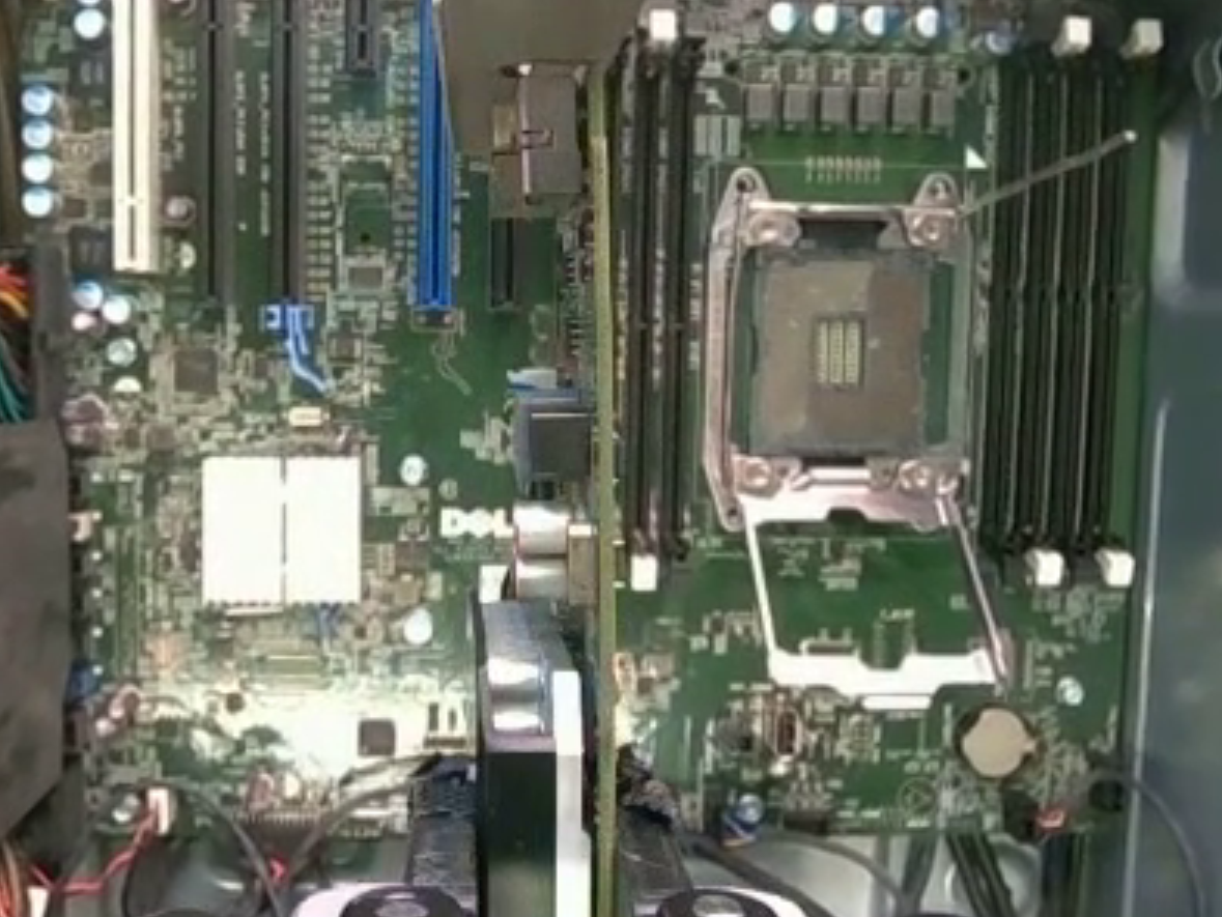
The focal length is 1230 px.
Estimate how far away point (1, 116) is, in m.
0.332
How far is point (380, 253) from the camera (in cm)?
34.4
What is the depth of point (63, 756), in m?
0.339
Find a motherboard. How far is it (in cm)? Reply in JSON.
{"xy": [878, 116], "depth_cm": 34.3}
